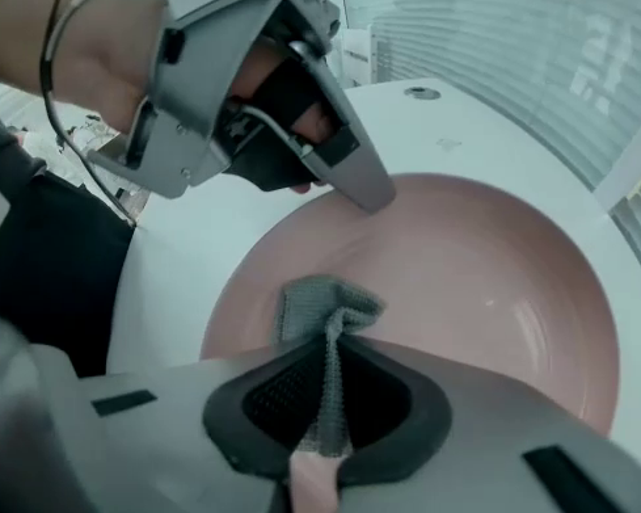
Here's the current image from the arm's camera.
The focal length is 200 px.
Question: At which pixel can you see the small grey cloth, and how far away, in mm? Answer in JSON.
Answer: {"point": [319, 306], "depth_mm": 100}

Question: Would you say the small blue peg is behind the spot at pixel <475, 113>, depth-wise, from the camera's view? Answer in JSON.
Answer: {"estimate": null}

